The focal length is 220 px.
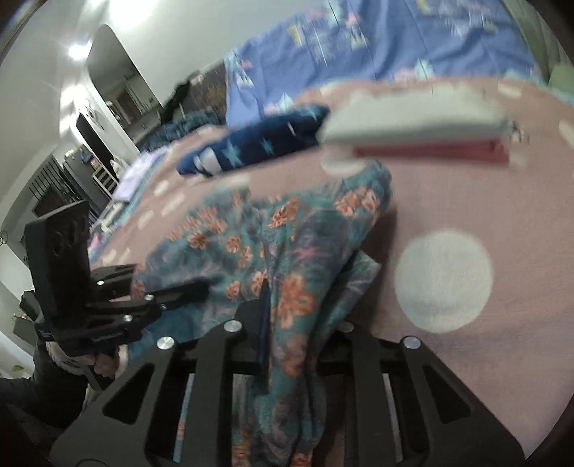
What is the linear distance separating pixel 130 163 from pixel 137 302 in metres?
3.46

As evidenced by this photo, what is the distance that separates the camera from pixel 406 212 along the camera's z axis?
14.5cm

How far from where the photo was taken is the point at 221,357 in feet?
0.20

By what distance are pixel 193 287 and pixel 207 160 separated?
388mm

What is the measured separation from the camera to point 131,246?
15.26 inches

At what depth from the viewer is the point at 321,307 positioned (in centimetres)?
8.6

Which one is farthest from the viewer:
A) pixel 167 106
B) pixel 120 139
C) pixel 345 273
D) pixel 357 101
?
pixel 120 139

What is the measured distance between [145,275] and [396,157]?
0.26 meters

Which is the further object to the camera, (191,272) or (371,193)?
(191,272)

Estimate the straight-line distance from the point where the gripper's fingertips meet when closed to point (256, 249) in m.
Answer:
0.05

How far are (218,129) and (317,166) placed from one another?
0.75 meters

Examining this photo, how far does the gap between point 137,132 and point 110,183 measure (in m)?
1.18

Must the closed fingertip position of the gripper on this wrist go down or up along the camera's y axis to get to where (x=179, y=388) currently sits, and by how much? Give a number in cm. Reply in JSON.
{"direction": "down", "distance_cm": 2.1}

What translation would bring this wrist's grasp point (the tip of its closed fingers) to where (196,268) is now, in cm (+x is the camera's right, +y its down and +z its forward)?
(-7.7, -0.3, 4.2)

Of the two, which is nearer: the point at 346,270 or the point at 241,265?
the point at 346,270

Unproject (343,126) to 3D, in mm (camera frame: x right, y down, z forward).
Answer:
(64, -116, 225)

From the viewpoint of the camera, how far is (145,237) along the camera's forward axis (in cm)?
37.1

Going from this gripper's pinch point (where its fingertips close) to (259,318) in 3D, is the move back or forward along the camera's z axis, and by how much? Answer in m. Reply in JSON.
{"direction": "back", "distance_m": 0.041}

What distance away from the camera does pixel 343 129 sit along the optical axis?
0.23 metres

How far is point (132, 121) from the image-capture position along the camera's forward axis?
2.78 m

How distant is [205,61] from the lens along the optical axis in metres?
1.10

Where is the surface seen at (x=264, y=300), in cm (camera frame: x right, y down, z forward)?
(-1.1, 3.4, 10.0)

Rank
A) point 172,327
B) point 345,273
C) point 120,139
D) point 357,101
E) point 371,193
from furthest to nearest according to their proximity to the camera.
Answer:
point 120,139, point 357,101, point 172,327, point 371,193, point 345,273

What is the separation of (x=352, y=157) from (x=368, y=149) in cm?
2.1

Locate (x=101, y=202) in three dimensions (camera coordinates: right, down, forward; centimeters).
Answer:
(-352.8, -49.0, 306.2)

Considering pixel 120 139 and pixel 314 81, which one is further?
pixel 120 139

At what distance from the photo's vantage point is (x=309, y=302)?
0.08 m
